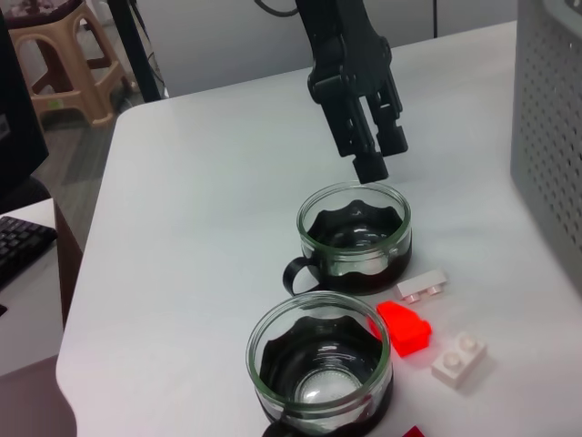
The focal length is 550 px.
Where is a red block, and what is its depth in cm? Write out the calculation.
Location: (409, 331)
Edge pixels: (397, 304), (417, 350)
Apparent size = sqrt((417 - 397)^2 + (350 - 304)^2) = 50 px
Actual size ≈ 3.0 cm
Depth = focal length * actual size / apparent size = 550 * 3.0 / 50 = 33.0 cm
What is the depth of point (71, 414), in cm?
35.1
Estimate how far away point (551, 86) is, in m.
0.314
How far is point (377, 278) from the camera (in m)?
0.367
